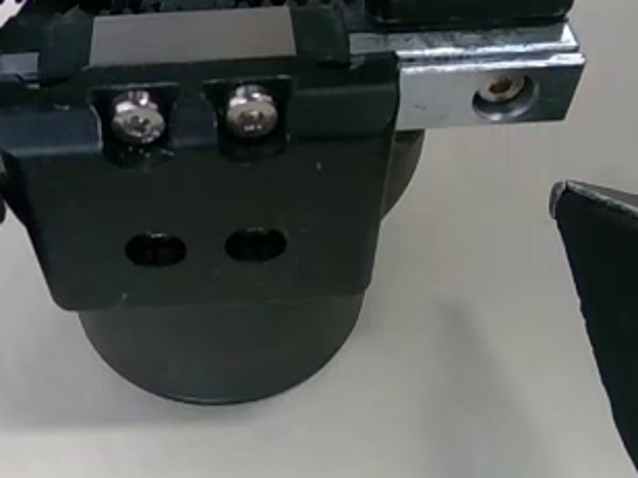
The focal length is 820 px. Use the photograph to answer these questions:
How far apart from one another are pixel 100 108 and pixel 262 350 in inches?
1.83

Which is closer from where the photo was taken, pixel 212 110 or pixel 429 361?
pixel 212 110

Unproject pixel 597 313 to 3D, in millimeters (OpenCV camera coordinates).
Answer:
(31, 8, 97)

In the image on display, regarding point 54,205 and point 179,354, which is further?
point 179,354

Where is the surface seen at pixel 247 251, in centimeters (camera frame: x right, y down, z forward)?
(-0.8, 0.1, 8.4)

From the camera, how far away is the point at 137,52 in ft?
0.234

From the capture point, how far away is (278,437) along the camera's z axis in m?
0.116

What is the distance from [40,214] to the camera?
0.243 ft

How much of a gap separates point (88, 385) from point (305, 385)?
0.104ft

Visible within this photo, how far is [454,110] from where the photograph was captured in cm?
8.1

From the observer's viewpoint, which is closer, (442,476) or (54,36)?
(54,36)

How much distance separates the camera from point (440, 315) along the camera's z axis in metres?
0.128

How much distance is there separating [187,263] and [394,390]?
4.9cm

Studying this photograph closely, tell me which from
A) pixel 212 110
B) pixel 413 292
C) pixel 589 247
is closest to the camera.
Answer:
pixel 212 110

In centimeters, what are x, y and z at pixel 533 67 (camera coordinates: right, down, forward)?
(2.0, -1.6, 7.6)

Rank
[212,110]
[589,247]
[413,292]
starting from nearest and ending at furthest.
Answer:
[212,110]
[589,247]
[413,292]

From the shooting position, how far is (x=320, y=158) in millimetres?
73

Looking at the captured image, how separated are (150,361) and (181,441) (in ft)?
0.046

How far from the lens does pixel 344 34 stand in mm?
72

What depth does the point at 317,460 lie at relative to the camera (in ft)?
0.375

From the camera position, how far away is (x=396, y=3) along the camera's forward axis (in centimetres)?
7.4

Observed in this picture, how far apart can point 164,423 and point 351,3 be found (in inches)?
2.61

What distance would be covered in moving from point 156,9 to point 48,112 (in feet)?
0.069
